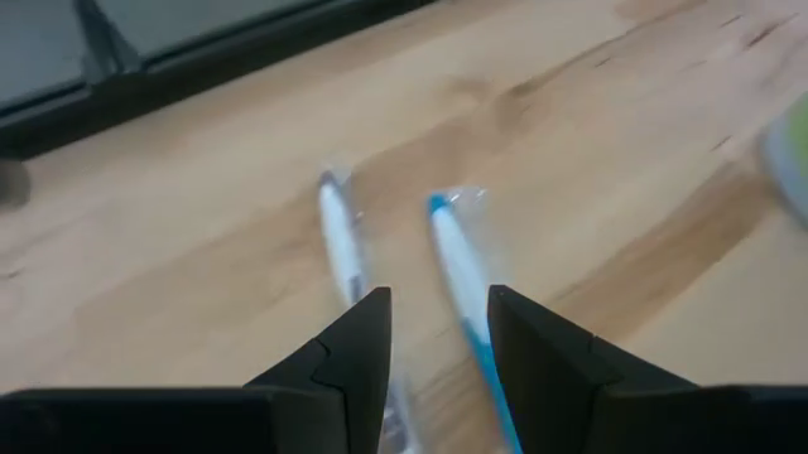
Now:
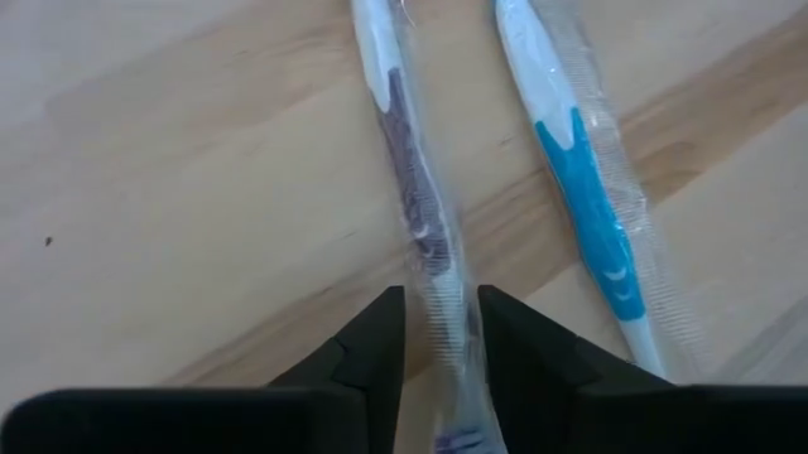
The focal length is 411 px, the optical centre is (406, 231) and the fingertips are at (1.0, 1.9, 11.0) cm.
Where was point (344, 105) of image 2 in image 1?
[313, 303]
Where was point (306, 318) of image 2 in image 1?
out of view
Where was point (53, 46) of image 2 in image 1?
[91, 260]
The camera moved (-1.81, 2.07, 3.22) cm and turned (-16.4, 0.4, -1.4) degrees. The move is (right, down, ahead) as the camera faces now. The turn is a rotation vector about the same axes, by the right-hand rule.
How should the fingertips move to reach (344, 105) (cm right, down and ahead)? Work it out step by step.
Same point in image 1: (313, 303)
Lens distortion: small
Without the rotation = (313, 303) rotated by (16.4, -0.4, 1.4) degrees = (310, 182)
Disparity in y = 182 - 105 = 77 px
Pixels from centre = 182 - 231 = -49 px
Depth = (focal length * move down - pixels from centre * move ahead) / disparity = (411 * 2.07 - (-49) * 3.22) / 77 = (850.77 - (-157.78)) / 77 = 1008.55 / 77 = 13.1 cm
Right of the camera = (x - centre x) * depth / focal length = (344 - 406) * 13.1 / 411 = -2.0 cm
Down from the camera = (y - centre y) * depth / focal length = (105 - 231) * 13.1 / 411 = -4.0 cm
From the fingertips = (right, down, depth) - fingertips = (-2.0, -4.0, 13.1) - (1.0, 1.9, 11.0) = (-3.0, -5.9, 2.1) cm
If I closed now, would that point be between the fingertips? no
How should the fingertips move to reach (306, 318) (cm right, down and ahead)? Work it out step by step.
Same point in image 1: out of view, so can't triangulate
Estimated depth: about 10.8 cm
Right of the camera = (x - centre x) * depth / focal length = (306 - 406) * 10.8 / 411 = -2.6 cm
Down from the camera = (y - centre y) * depth / focal length = (318 - 231) * 10.8 / 411 = 2.3 cm
From the fingertips = (right, down, depth) - fingertips = (-2.6, 2.3, 10.8) - (1.0, 1.9, 11.0) = (-3.6, 0.4, -0.2) cm
If I closed now, would that point be between the fingertips? maybe
